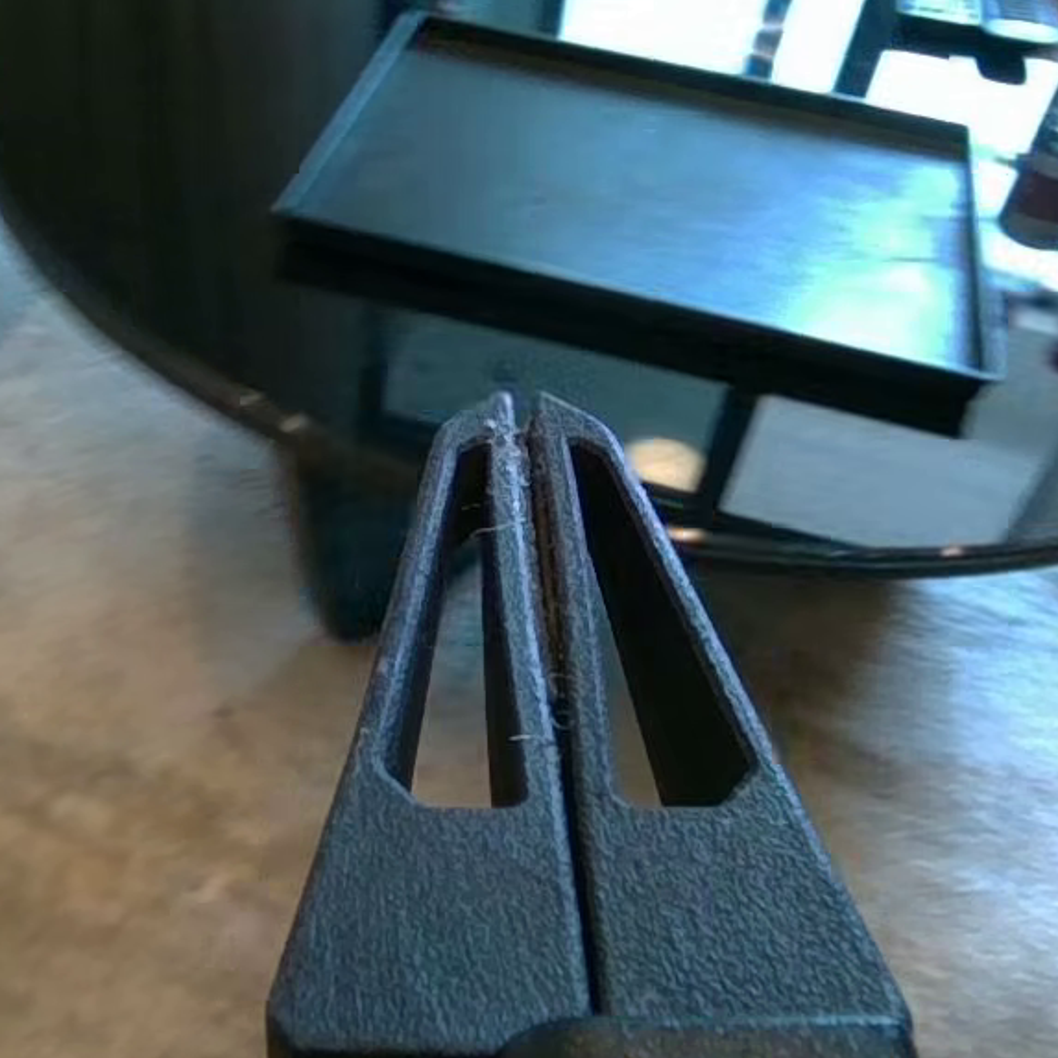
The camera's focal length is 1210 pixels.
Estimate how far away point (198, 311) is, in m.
0.575
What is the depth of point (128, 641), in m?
0.977
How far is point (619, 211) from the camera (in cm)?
65.1
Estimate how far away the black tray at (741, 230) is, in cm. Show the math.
Physical span: about 36.6 cm
Endpoints: (323, 136), (989, 287)
Span in pixels = sqrt((989 - 323)^2 + (287 - 136)^2) = 683 px
Depth = focal length * physical span / span in pixels = 1210 * 36.6 / 683 = 64.8 cm
